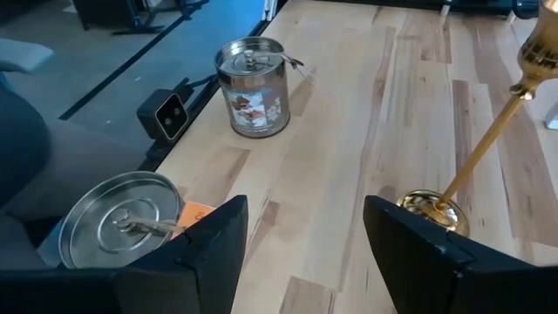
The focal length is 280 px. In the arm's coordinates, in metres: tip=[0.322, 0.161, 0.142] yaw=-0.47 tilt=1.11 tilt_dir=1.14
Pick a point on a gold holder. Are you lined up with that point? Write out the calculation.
Gold holder: at (432, 205)
Going straight down, the gripper lands at: (316, 311)
Gap right in the picture ~ 0.114 m
Gap up in the picture ~ 0.084 m
Picture right, in the arm's axes = (cos(yaw), sin(yaw)) = (cos(-0.47), sin(-0.47)) = (0.892, -0.453)
Picture up, in the arm's axes = (-sin(yaw), cos(yaw)) = (0.453, 0.892)
Move = gap right * picture right + gap up * picture up = 0.114 * (0.892, -0.453) + 0.084 * (0.453, 0.892) = (0.140, 0.023) m
New position = tip + move = (0.322, 0.161) + (0.140, 0.023) = (0.462, 0.184) m
Length of the move = sqrt(0.140**2 + 0.023**2) = 0.142 m
Lined up (within 0.02 m)? 0.142 >= 0.02, so no
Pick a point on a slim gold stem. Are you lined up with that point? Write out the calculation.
Slim gold stem: at (514, 104)
Going straight down, the gripper lands at: (316, 311)
Gap right in the picture ~ 0.113 m
Gap up in the picture ~ 0.062 m
Picture right, in the arm's axes = (cos(yaw), sin(yaw)) = (cos(-0.47), sin(-0.47)) = (0.892, -0.453)
Picture up, in the arm's axes = (-sin(yaw), cos(yaw)) = (0.453, 0.892)
Move = gap right * picture right + gap up * picture up = 0.113 * (0.892, -0.453) + 0.062 * (0.453, 0.892) = (0.129, 0.004) m
New position = tip + move = (0.322, 0.161) + (0.129, 0.004) = (0.451, 0.165) m
Length of the move = sqrt(0.129**2 + 0.004**2) = 0.129 m
Lined up (within 0.02 m)? 0.129 >= 0.02, so no
